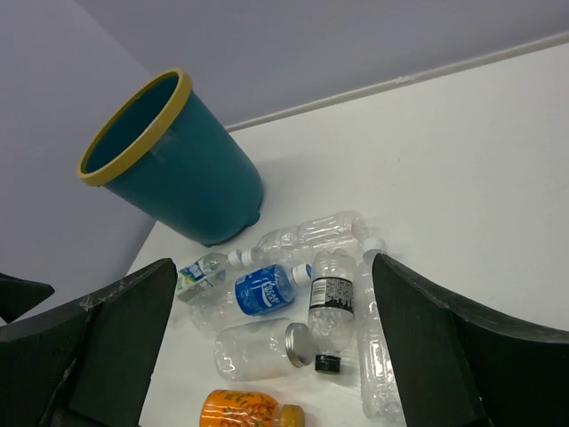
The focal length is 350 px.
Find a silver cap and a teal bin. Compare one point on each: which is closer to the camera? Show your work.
Silver cap: at (300, 344), depth ≈ 42.7 cm
Teal bin: at (170, 160), depth ≈ 53.5 cm
Compare the depths: 42.7 < 53.5
Closer to the camera: silver cap
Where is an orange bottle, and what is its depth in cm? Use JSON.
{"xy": [250, 412], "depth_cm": 40.3}
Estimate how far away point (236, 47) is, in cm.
79.3
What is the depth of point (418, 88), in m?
0.652
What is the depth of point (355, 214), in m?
0.498
